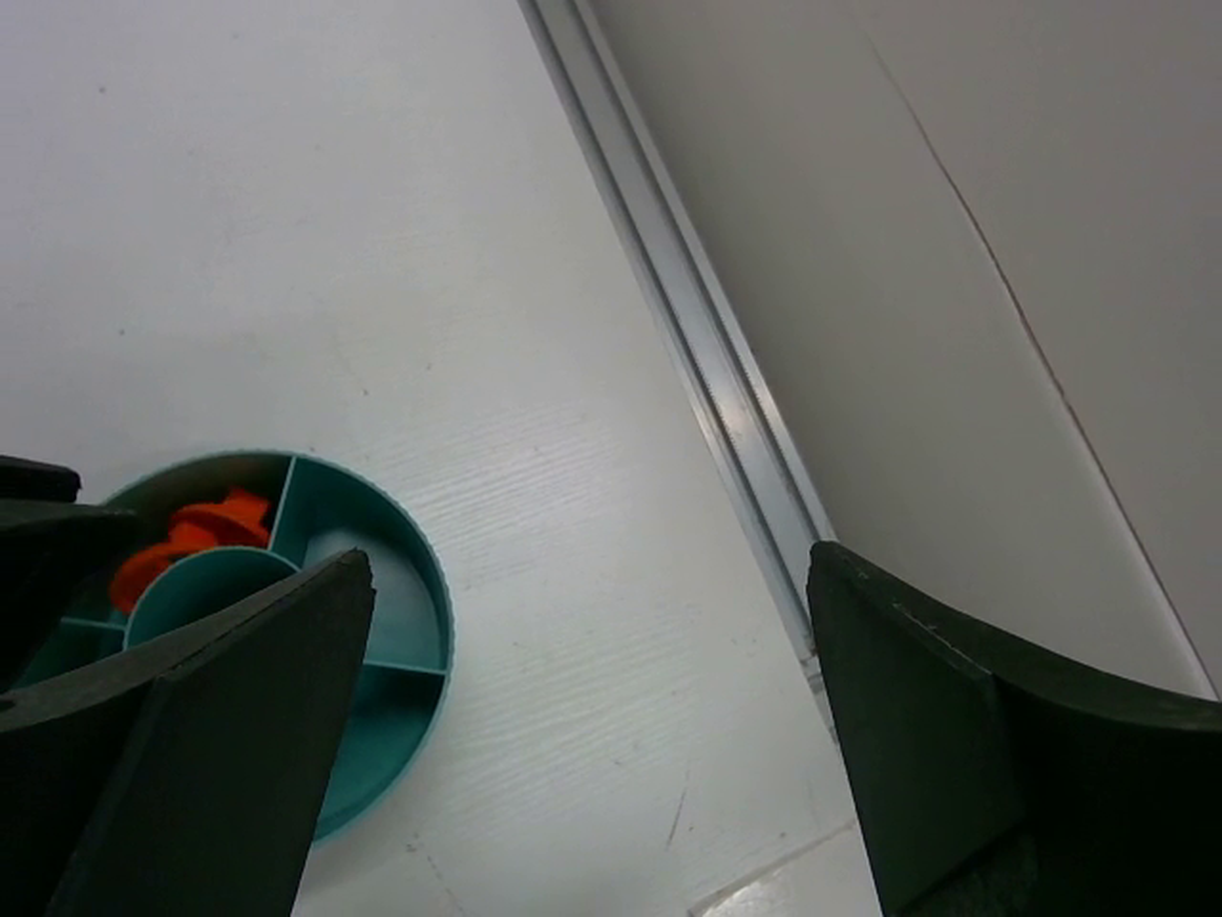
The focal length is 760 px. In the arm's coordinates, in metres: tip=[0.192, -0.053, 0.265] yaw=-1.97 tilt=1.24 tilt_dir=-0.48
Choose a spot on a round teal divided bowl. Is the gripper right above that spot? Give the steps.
Round teal divided bowl: pixel (329, 511)
Where the gripper would land: (490, 675)
Gap right in the picture ≈ -0.078 m
Gap up in the picture ≈ 0.062 m
Picture right, in the arm's axes = (cos(yaw), sin(yaw)) = (cos(-1.97), sin(-1.97)) = (-0.389, -0.921)
Picture up, in the arm's axes = (-sin(yaw), cos(yaw)) = (0.921, -0.389)
Move = gap right · picture right + gap up · picture up = -0.078 · (-0.389, -0.921) + 0.062 · (0.921, -0.389) = (0.087, 0.048) m
Goal = tip + move = (0.192, -0.053) + (0.087, 0.048) = (0.279, -0.005) m
Distance to move = √(0.087² + 0.048²) = 0.099 m
Lined up (within 0.02 m)? 0.099 ≥ 0.02, so no
